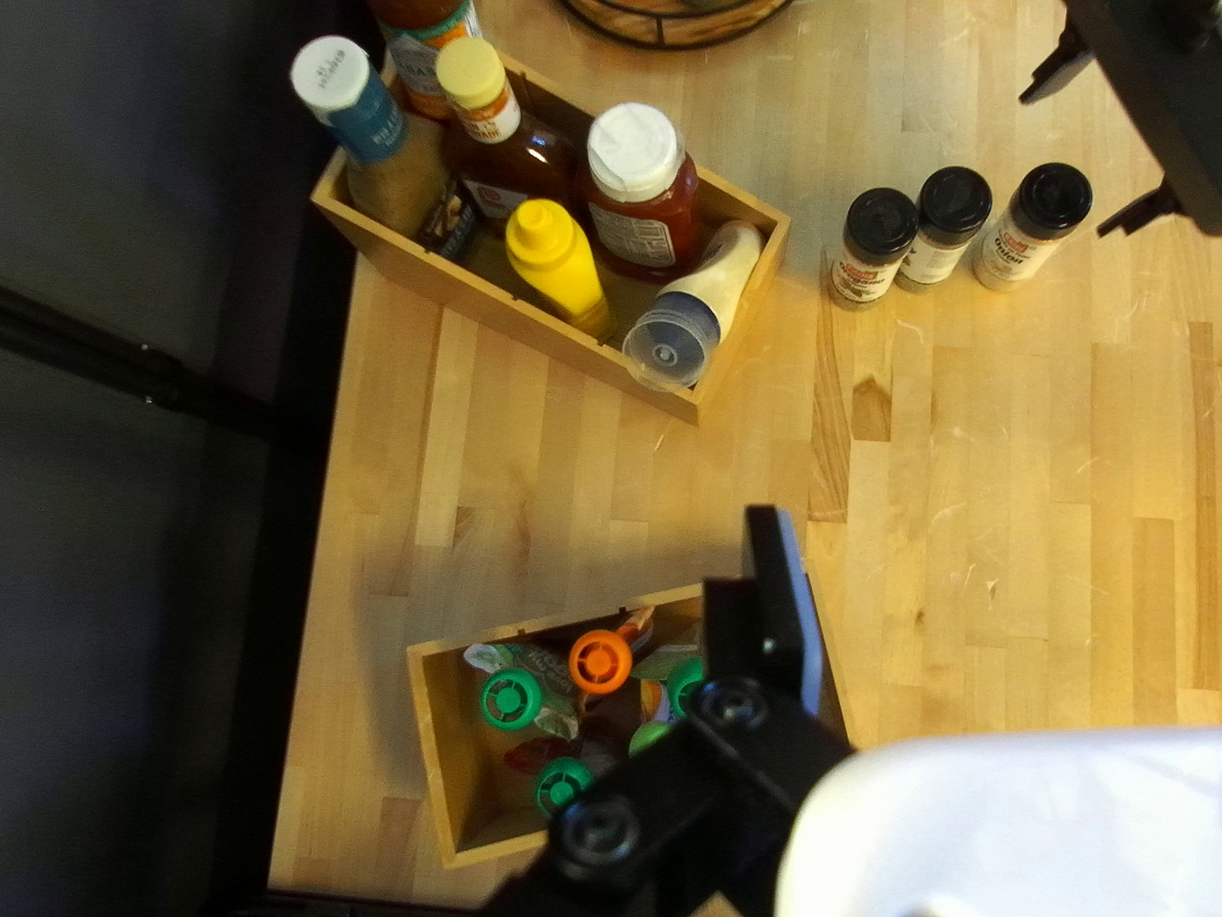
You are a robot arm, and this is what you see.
Can you confirm whether the white-capped red bottle located at x=643, y=197 is narrower than 10 cm? yes
Where is the round rack located at x=674, y=42 relative to the condiment box located at x=437, y=281 in the image, left or right? right
Consider the white-capped red bottle located at x=643, y=197. Is the condiment box located at x=437, y=281 to its right or its left in the image? left
